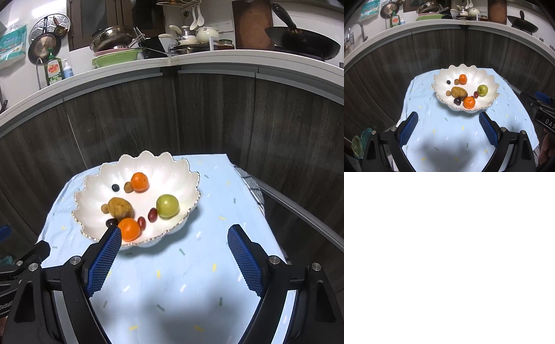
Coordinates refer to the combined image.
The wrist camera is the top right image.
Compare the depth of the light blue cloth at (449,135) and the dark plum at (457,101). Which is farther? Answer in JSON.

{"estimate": "dark plum"}

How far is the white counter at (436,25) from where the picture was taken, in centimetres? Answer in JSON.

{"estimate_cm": 39.8}

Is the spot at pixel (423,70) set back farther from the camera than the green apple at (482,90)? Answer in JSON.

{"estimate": true}

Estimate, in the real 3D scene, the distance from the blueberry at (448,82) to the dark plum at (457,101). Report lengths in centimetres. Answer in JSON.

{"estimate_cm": 12.8}

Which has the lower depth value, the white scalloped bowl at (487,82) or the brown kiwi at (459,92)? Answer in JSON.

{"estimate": "brown kiwi"}

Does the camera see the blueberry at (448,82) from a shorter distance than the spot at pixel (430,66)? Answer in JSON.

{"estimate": true}

